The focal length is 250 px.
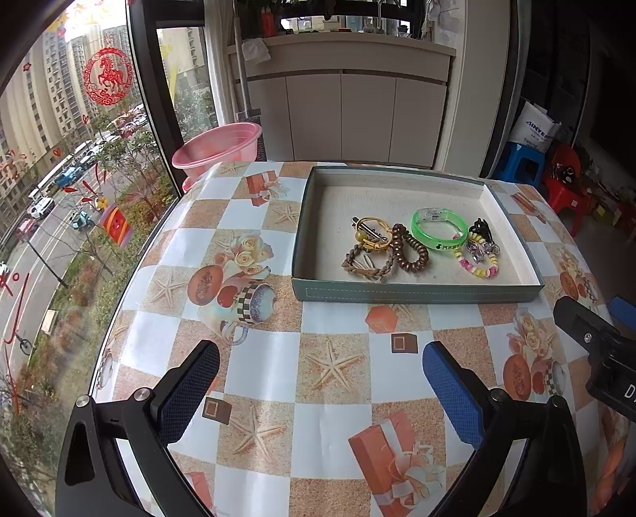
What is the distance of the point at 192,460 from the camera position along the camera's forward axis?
0.14m

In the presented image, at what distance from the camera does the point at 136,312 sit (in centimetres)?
22.1

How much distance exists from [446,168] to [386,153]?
37.6 cm

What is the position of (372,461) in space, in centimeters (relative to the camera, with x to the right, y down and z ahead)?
(4.1, 14.9, 14.8)

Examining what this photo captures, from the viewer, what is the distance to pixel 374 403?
179 millimetres

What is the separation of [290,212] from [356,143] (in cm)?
120.4

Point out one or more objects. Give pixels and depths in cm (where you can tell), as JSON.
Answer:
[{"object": "grey-green shallow tray", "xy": [417, 294], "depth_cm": 22.0}, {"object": "brown coil hair tie", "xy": [409, 248]}, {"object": "green bangle", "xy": [439, 230]}, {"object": "braided band", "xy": [367, 264]}, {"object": "beaded bracelet", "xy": [478, 258]}, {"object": "pink basin", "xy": [218, 145], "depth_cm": 98.1}]

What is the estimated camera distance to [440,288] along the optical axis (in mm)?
209

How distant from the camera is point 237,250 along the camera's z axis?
281mm

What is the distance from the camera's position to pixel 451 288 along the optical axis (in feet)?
0.68

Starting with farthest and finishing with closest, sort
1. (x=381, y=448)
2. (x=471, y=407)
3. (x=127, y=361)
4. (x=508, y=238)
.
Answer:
(x=508, y=238) > (x=127, y=361) > (x=381, y=448) > (x=471, y=407)

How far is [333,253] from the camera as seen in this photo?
278 mm

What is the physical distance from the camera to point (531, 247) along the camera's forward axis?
27.9 centimetres

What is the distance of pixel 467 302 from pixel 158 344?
0.32 metres

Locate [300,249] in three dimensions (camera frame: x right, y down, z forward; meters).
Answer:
(-0.021, -0.024, 0.256)

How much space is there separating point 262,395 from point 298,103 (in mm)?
1376

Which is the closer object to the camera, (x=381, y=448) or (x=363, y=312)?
(x=381, y=448)

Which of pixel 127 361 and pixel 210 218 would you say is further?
pixel 210 218
